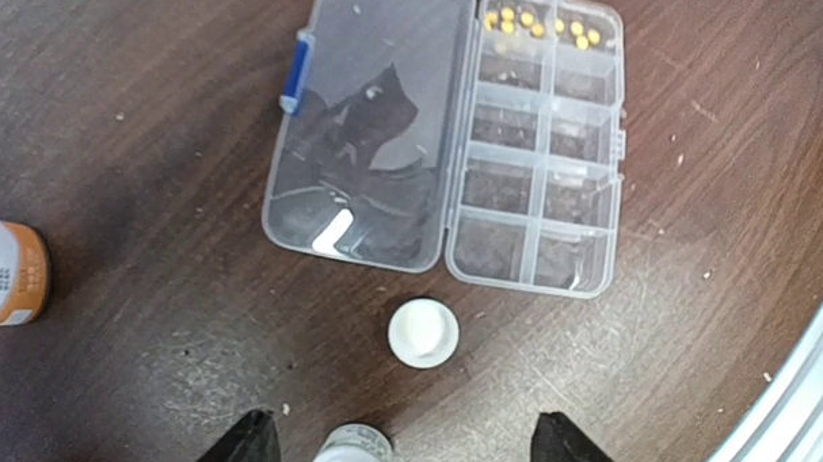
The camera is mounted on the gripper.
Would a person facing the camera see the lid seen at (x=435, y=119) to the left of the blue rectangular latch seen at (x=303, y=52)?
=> yes
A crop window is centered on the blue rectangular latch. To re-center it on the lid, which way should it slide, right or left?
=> right
